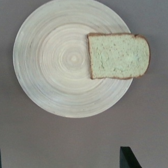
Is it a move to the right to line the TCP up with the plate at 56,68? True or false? false
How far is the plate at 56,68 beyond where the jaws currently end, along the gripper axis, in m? 0.368
